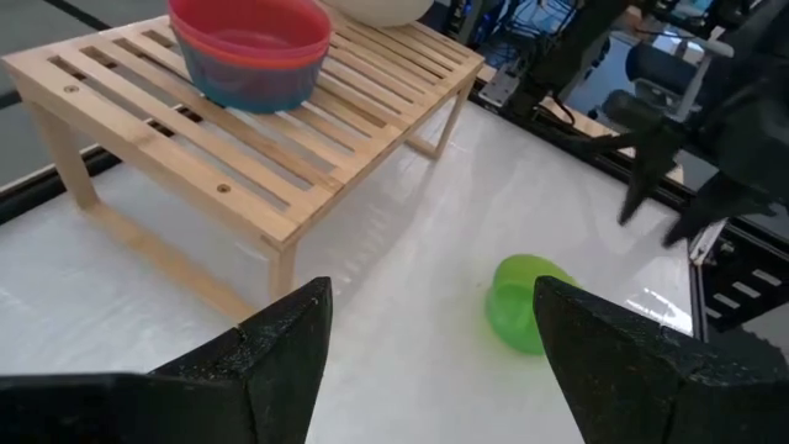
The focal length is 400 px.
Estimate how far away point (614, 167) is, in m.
0.767
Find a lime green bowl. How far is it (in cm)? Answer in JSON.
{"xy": [511, 294], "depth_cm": 45.9}
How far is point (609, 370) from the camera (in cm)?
7.5
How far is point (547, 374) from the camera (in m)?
0.449
